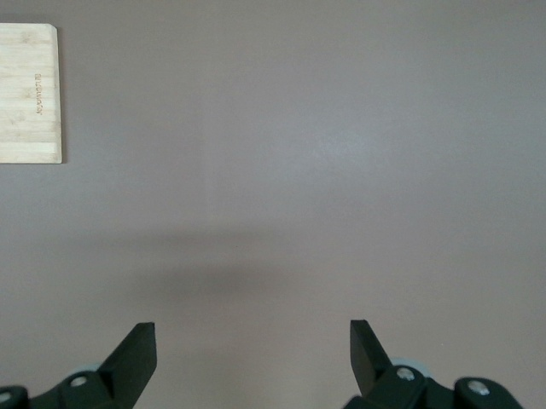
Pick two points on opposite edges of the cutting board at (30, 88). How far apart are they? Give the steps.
Real size ≈ 23.8 cm
Edge pixels: (30, 24), (30, 162)
Size in the image = 162 - 24 = 138 px
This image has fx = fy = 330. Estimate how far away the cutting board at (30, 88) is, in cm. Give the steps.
Distance = focal length × real size / size in the image = 330 × 23.8 / 138 = 56.9 cm
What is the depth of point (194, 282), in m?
0.62
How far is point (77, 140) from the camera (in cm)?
59.9
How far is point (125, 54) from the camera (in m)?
0.58
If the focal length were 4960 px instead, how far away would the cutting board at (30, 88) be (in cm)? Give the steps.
Distance = focal length × real size / size in the image = 4960 × 23.8 / 138 = 855.4 cm
